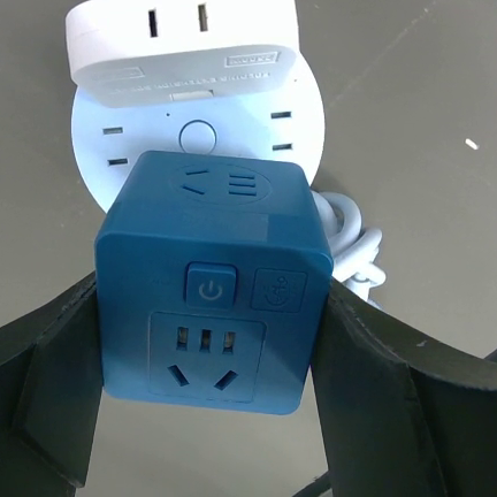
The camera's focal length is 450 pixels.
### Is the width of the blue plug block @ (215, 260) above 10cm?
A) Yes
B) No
B)

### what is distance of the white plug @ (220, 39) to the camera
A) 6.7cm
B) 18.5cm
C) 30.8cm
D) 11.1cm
D)

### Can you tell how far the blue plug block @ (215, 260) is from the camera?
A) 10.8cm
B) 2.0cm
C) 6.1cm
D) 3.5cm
A)

